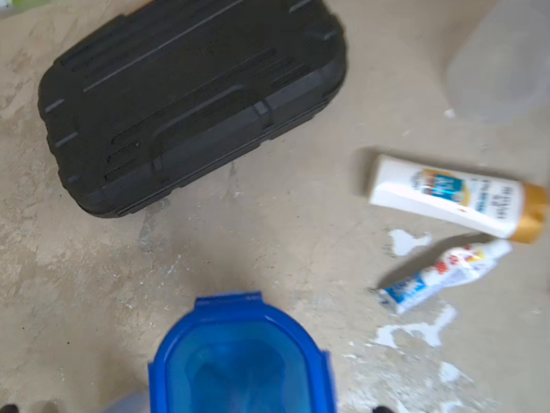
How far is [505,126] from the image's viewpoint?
0.34 meters

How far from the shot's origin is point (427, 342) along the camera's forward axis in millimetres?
304

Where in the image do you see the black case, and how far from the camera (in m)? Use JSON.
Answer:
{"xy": [195, 79], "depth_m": 0.271}

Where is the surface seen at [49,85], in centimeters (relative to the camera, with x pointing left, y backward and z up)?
(19.1, -26.8, 9.7)

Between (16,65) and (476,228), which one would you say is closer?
(476,228)

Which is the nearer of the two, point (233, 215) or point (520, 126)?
point (233, 215)

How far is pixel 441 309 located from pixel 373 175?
0.374 feet

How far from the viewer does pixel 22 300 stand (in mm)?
294

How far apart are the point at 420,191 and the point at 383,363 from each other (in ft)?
0.42

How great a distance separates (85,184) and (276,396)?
202mm

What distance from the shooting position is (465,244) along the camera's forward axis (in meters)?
0.32

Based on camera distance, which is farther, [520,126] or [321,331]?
[520,126]

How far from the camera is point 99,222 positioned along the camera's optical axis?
31.3 cm

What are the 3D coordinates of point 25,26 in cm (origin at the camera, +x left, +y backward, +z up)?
(28.5, -35.8, 19.5)

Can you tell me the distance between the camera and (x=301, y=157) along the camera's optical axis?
0.33 metres

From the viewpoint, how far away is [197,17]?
0.928ft

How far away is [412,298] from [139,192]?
0.741 feet

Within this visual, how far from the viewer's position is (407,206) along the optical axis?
30.8 cm
